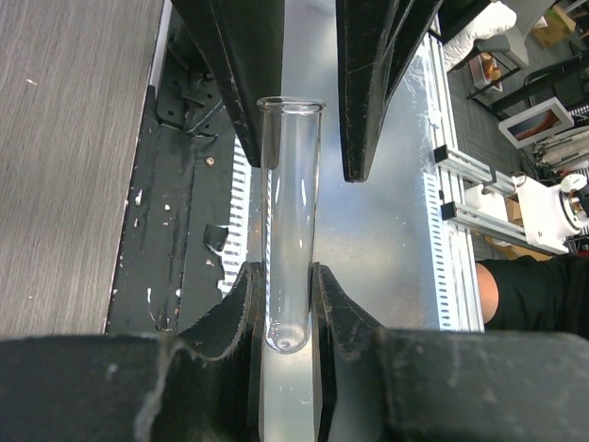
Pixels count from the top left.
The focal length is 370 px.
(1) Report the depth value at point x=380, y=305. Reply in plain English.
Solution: Point x=380, y=305 sits 50 centimeters from the camera.
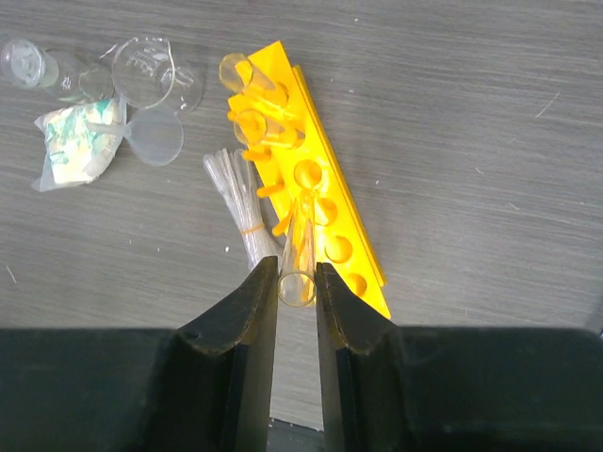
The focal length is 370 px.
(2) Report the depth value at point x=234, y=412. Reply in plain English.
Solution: Point x=234, y=412 sits 6 centimeters from the camera.
